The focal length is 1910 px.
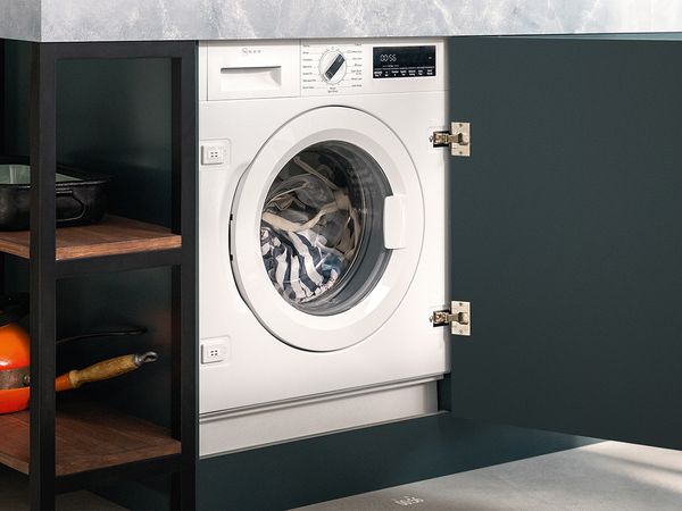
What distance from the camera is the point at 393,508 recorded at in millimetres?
4030

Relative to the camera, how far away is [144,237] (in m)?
3.59

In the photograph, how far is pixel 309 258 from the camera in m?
4.11

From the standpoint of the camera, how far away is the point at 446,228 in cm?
422

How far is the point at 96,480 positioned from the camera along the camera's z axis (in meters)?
3.59

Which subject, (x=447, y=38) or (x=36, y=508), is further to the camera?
(x=447, y=38)

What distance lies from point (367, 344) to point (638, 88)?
2.78 feet

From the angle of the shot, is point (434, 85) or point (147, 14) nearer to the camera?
point (147, 14)

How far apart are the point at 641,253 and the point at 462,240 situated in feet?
1.62

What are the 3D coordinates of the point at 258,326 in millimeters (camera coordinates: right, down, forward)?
(-167, 144, 3873)

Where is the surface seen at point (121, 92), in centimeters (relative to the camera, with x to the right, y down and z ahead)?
(-44, -33, 382)

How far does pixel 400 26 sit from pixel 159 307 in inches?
31.1

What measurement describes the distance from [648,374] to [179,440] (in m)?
0.93

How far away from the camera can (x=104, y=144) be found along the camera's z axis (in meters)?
3.94

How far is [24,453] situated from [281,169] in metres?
0.82

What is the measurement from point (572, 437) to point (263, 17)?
1459 mm

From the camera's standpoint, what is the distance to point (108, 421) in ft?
12.8

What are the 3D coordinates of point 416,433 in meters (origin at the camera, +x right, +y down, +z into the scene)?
(0.17, 0.40, 4.25)

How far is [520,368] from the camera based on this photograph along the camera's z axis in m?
3.98

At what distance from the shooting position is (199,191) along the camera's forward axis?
3.70 metres
